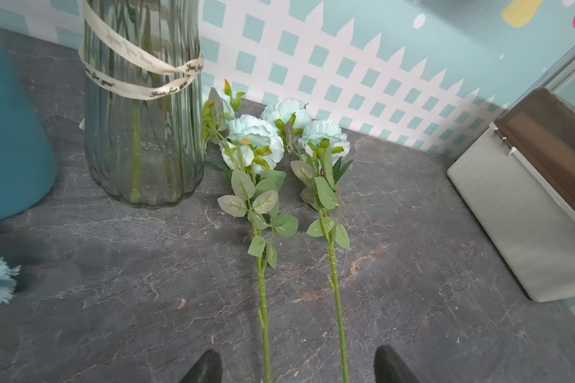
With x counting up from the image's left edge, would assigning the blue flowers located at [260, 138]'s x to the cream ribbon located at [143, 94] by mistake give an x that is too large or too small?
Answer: too large
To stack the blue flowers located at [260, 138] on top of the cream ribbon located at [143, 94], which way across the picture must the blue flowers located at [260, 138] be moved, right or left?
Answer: left
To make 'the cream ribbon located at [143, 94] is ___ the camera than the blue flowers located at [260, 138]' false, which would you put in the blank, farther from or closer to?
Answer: farther from
